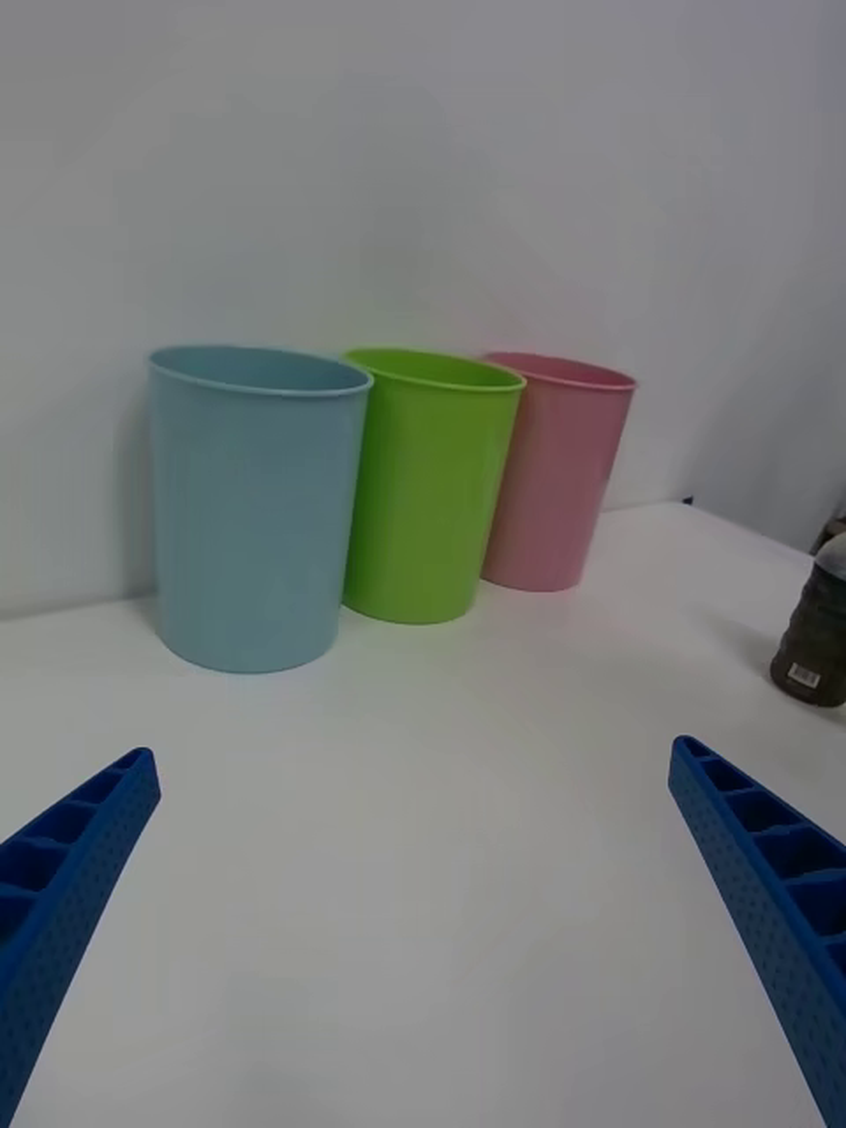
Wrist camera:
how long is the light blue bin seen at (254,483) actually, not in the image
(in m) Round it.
Roughly 0.25 metres.
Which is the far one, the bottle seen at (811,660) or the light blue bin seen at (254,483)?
The bottle is further.
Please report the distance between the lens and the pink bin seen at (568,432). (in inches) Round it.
It's about 25 inches away.
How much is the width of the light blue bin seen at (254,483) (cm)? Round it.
14 centimetres wide.
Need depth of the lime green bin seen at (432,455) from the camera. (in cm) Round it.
Its depth is about 55 centimetres.
